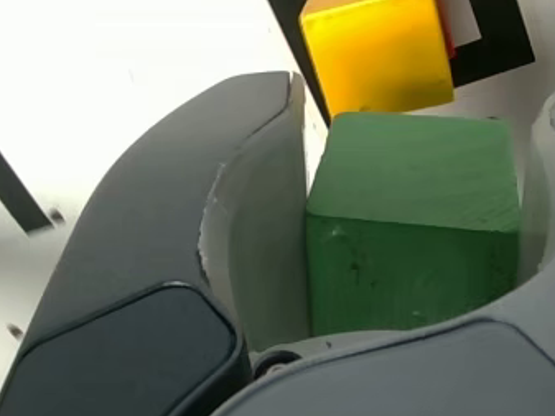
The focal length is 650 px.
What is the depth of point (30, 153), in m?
0.34
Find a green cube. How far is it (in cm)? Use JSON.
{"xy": [450, 244], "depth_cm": 11.7}
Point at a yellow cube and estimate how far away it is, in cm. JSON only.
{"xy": [369, 23], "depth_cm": 19.5}
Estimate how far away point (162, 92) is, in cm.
30.9
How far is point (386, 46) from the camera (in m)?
0.20
